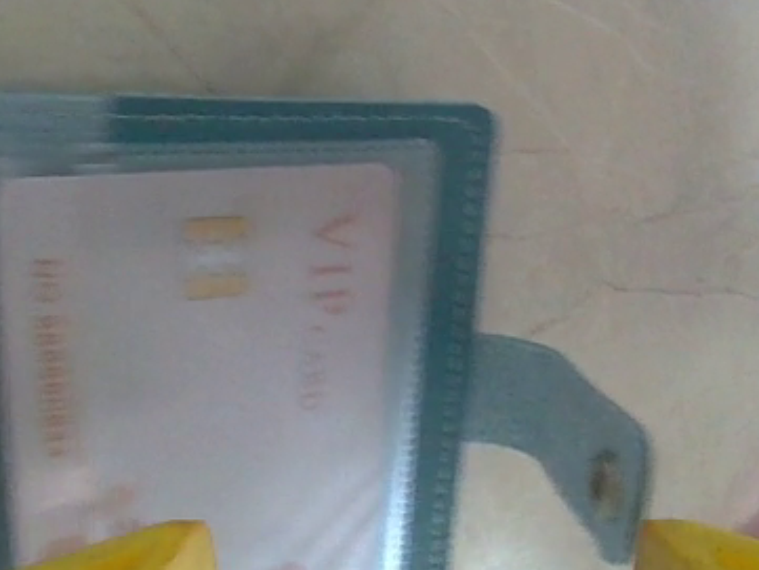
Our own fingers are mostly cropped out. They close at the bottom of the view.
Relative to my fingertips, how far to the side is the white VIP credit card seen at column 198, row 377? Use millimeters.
Best guess: 32mm left.

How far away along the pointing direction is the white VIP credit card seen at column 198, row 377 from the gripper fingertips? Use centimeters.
Approx. 2.9cm.

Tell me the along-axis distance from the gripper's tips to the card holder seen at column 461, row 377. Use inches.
2.0in.

